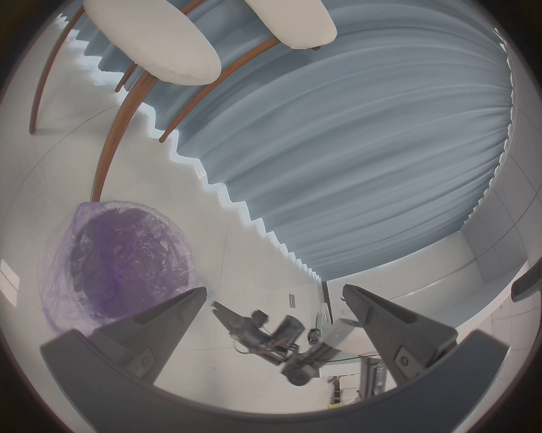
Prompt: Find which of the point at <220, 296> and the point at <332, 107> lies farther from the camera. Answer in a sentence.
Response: Of the point at <220, 296> and the point at <332, 107>, the camera is farther from the point at <220, 296>.

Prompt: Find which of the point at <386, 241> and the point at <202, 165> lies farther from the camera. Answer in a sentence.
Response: Given the point at <386, 241> and the point at <202, 165>, the farther one from the lens is the point at <386, 241>.

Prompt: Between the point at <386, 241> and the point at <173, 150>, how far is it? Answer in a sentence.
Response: The Euclidean distance from the point at <173, 150> to the point at <386, 241> measures 2.029m.

